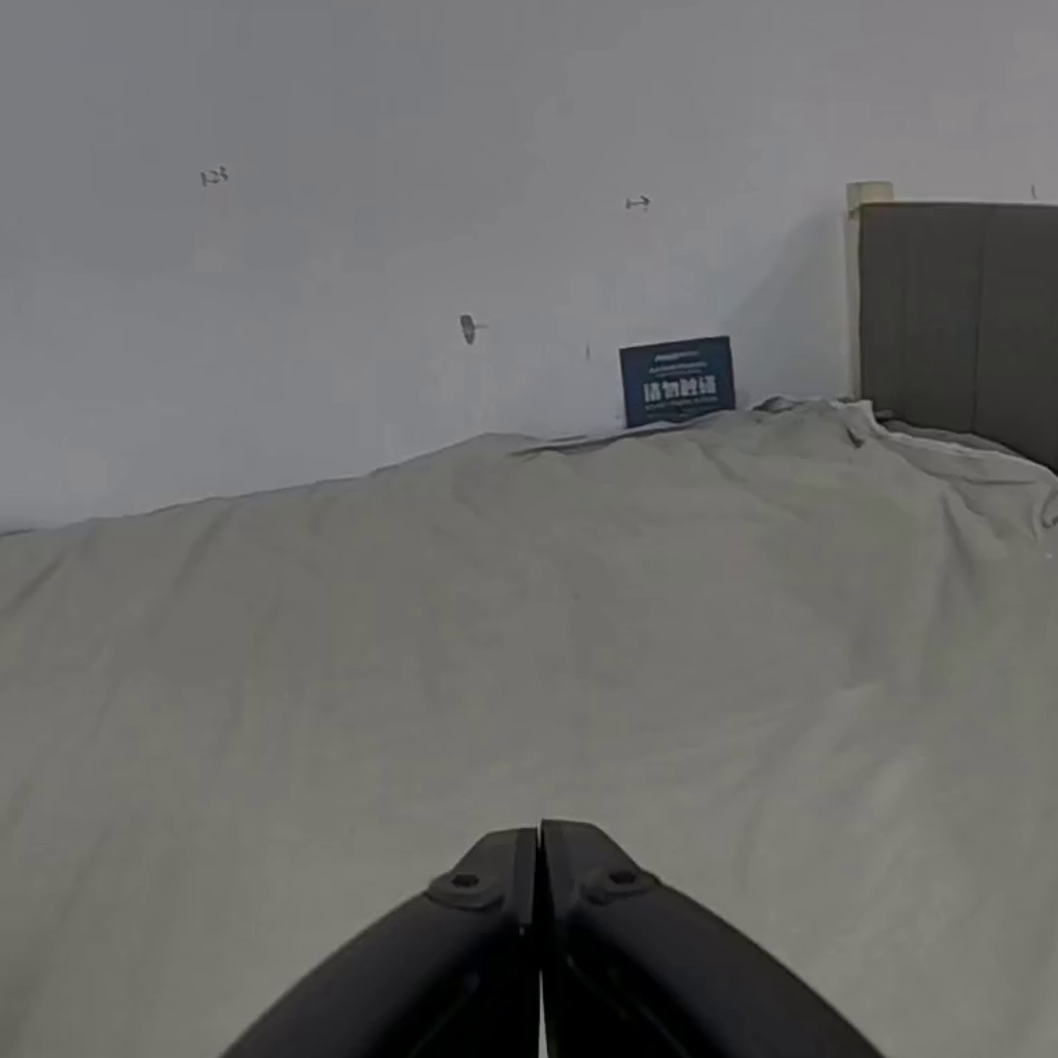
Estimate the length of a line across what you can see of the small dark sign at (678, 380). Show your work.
Real span ≈ 17.2 cm
Edges: (624, 387), (731, 375)
Span in pixels = √((731 − 624)² + (387 − 375)²) = 108 px
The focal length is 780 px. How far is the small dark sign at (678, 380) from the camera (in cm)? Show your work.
Depth = focal length × real span ÷ span in pixels = 780 × 17.2 ÷ 108 = 124.2 cm
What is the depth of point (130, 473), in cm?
112.2
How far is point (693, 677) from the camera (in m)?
0.527
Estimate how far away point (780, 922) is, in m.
0.334
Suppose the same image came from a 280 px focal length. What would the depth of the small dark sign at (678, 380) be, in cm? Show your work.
Depth = focal length × real span ÷ span in pixels = 280 × 17.2 ÷ 108 = 44.6 cm
